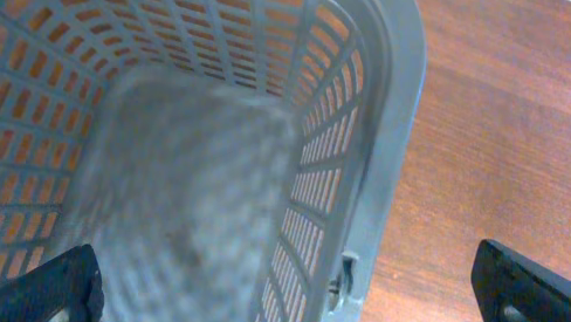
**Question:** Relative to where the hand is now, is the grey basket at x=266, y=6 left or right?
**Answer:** The grey basket at x=266, y=6? left.

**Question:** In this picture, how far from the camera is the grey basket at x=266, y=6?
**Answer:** 9.5 inches from the camera.

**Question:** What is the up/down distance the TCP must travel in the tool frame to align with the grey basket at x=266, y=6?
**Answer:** 1.4 inches up in the tool frame.

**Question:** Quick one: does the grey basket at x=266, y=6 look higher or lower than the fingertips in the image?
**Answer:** In the image, the grey basket at x=266, y=6 appears higher than the fingertips.

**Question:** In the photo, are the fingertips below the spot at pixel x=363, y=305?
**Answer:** No.

